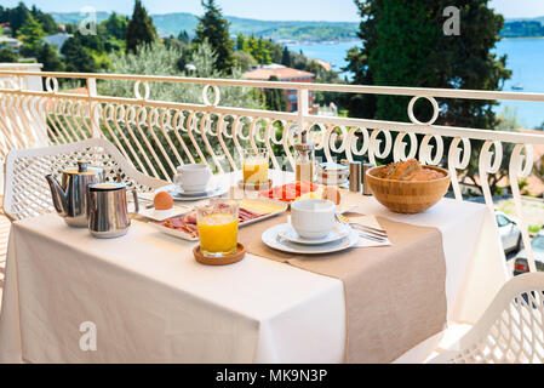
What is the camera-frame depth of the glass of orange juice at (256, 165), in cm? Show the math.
Opposite edges: (254, 147), (254, 186)
Physical size across the line of sight ~ 11.2 cm
Size in pixels = 186 - 147 = 39 px
Focal length ~ 520 px
Depth = focal length * physical size / size in pixels = 520 * 11.2 / 39 = 149.3 cm
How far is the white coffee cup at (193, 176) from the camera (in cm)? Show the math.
Opposite edges: (174, 178), (210, 178)
Physical size across the line of sight ~ 10.5 cm
Size in pixels = 210 - 174 = 36 px
Depth = focal length * physical size / size in pixels = 520 * 10.5 / 36 = 151.7 cm
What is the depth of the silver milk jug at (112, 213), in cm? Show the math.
Opposite edges: (113, 182), (113, 238)
Physical size across the line of sight ~ 12.9 cm
Size in pixels = 238 - 182 = 56 px
Depth = focal length * physical size / size in pixels = 520 * 12.9 / 56 = 119.8 cm
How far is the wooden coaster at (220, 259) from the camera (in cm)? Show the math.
Opposite edges: (193, 256), (245, 253)
Physical size across the line of sight ~ 10.5 cm
Size in pixels = sqrt((245 - 193)**2 + (256 - 253)**2) = 52 px
Depth = focal length * physical size / size in pixels = 520 * 10.5 / 52 = 105.0 cm
